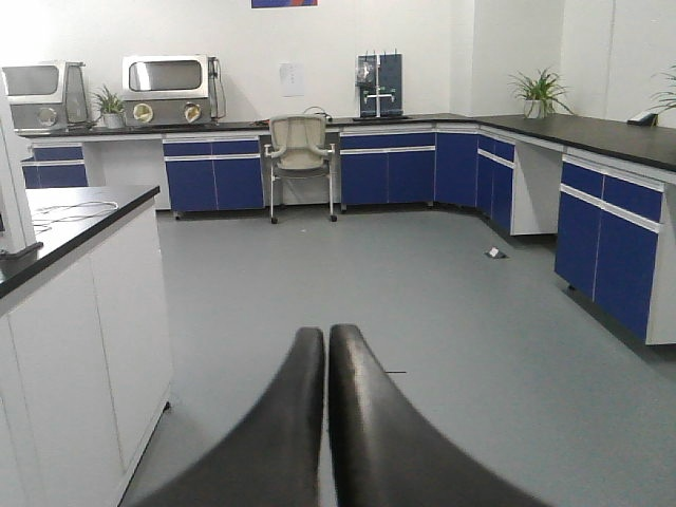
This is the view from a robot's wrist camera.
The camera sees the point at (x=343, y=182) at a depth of 4.40m.
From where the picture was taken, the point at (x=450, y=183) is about 4.30m away.
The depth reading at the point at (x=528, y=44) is 4.13m.
